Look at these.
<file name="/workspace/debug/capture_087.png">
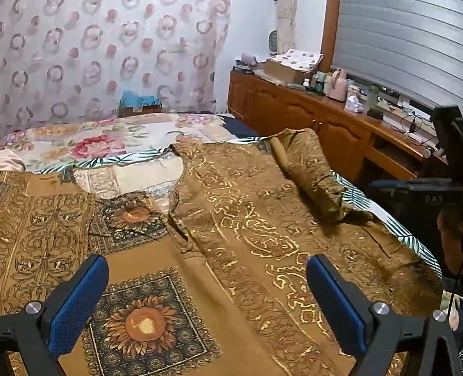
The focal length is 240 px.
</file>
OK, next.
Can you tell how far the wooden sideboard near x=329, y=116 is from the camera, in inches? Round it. 54 inches
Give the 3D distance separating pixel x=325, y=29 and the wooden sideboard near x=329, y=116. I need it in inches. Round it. 35 inches
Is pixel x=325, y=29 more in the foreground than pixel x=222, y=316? No
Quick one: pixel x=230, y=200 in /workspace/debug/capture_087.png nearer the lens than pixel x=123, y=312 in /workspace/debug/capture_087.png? No
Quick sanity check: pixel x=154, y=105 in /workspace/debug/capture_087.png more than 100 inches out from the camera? No
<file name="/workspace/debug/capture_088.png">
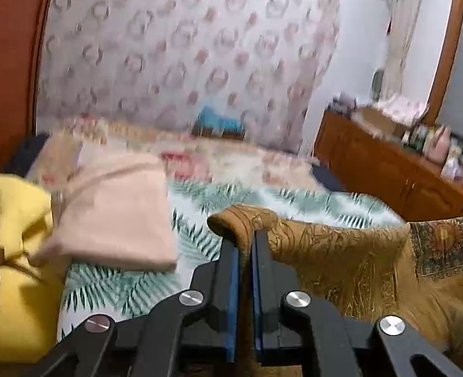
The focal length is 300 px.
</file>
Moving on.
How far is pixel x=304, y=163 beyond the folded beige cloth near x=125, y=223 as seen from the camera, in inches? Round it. 54 inches
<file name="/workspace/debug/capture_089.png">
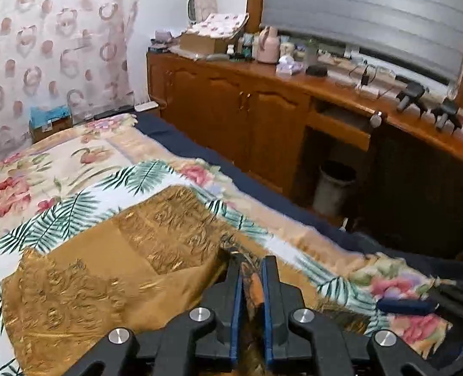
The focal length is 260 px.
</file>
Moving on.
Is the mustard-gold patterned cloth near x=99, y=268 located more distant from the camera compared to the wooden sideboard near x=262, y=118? No
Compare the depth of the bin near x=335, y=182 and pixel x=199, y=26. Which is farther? Pixel x=199, y=26
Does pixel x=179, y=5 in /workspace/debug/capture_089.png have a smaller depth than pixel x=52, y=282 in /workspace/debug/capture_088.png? No
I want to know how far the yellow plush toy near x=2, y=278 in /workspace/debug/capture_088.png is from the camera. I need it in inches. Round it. 13 inches
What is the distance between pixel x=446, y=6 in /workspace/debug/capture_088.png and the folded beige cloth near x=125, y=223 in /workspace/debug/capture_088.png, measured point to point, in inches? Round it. 97 inches
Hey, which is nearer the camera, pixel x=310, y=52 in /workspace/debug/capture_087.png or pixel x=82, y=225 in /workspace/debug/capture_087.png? Pixel x=82, y=225 in /workspace/debug/capture_087.png
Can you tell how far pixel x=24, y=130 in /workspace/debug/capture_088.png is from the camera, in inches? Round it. 40 inches
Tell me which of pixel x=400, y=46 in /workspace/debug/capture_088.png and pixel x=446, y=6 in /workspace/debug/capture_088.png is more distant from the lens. Pixel x=400, y=46 in /workspace/debug/capture_088.png
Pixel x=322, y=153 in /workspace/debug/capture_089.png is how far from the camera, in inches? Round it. 57 inches
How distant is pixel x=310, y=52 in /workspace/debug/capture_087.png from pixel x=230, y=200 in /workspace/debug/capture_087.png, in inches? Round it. 77 inches
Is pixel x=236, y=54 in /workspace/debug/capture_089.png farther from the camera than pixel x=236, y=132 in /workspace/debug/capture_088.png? No
